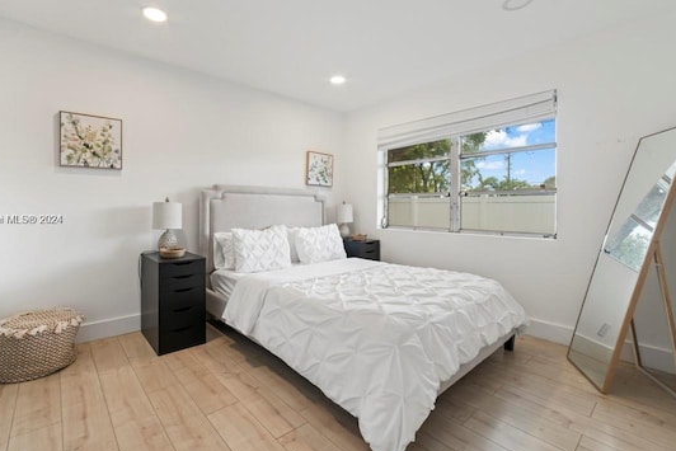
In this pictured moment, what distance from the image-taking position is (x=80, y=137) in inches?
99.2

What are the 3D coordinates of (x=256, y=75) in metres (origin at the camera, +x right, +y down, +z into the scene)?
(-0.90, -1.63, 3.35)

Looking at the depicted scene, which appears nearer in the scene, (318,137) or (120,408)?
(120,408)

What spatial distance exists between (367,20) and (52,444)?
3283 millimetres

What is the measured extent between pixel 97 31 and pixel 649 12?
4228 mm

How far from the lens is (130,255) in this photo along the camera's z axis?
283cm

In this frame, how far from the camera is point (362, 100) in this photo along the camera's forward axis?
4266 mm

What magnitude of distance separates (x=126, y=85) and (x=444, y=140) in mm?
3376

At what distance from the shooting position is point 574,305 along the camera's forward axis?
9.57ft

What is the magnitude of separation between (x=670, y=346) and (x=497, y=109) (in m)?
2.30

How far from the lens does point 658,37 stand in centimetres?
251

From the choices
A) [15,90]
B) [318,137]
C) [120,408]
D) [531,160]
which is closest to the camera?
[120,408]

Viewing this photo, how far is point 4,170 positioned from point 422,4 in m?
3.35

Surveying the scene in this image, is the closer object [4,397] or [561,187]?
[4,397]

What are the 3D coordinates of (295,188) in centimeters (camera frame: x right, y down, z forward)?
(-58, -49, 411)

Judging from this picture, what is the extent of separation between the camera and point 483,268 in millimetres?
3400

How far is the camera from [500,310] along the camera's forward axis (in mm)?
2396

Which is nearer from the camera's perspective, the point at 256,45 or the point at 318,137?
the point at 256,45

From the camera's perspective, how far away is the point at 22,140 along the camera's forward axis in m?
2.28

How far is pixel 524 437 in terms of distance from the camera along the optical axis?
177 centimetres

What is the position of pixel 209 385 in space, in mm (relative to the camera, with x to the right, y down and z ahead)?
(-873, 1068, 2076)

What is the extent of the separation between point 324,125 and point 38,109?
313cm

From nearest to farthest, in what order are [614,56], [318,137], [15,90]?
[15,90] → [614,56] → [318,137]
